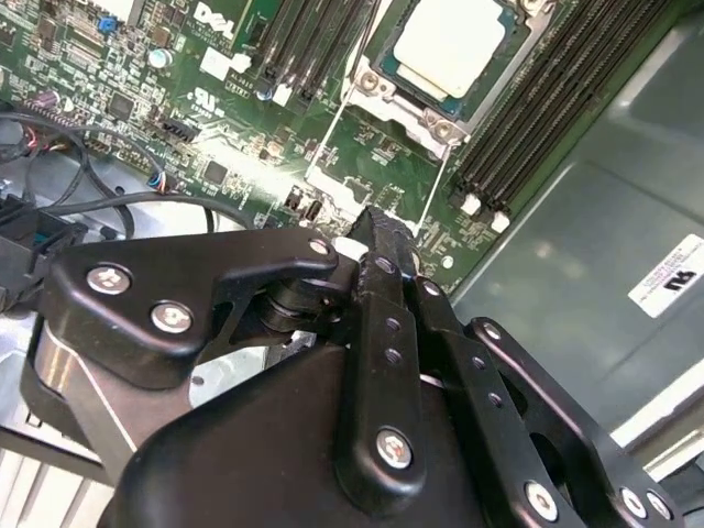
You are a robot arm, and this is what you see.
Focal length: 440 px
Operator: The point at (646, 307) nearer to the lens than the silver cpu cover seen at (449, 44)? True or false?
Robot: True.
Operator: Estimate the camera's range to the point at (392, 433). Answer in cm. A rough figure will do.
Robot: It's about 6 centimetres away.
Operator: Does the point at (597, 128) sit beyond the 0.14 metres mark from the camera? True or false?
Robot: True.
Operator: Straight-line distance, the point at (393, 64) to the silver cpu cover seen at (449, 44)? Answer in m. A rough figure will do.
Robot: Best guess: 0.03 metres.
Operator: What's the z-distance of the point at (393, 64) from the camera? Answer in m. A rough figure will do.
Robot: Estimated at 0.22 metres.
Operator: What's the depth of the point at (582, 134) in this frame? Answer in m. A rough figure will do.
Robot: It's 0.24 metres away.
